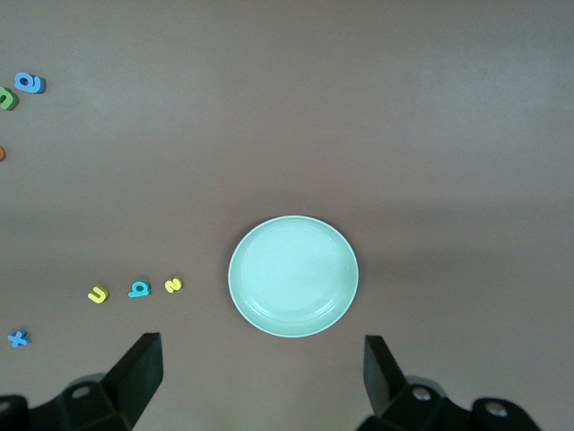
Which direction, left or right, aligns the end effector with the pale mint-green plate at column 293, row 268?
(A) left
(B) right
(B)

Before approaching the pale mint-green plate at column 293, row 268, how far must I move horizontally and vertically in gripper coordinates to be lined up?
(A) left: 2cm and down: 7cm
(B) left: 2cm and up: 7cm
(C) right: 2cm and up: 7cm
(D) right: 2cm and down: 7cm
(D)

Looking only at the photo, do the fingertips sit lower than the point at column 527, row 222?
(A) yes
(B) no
(A)

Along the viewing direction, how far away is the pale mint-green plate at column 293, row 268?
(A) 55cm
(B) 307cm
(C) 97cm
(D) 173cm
(A)

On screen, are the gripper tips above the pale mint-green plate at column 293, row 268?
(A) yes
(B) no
(B)

